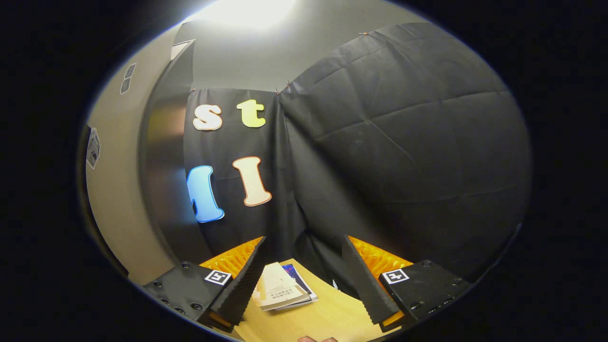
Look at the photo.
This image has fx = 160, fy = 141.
Query: Estimate the distance that separates the surface at (183, 193) and the surface at (205, 157). Measure in inches.
Result: 14.8
Query: Checking: how far is the surface at (408, 157) from the surface at (222, 221)? Measure in inches.
Result: 34.1
Query: In this picture, how far from the camera is the surface at (233, 161)? Measure in inches.
Result: 31.1
Query: Give the depth of the surface at (183, 193) relative to the camera. Measure in inches.
Result: 14.8
Query: Which lies at a shorter distance from the camera: the surface at (408, 157) or the surface at (279, 124)?
Result: surface at (408, 157)
Query: From this vantage point, how far off is the surface at (222, 221)? Measure in inches.
Result: 25.5
Query: I'm checking: the surface at (205, 157) further than 50 inches from the camera? True or false?
Result: False.
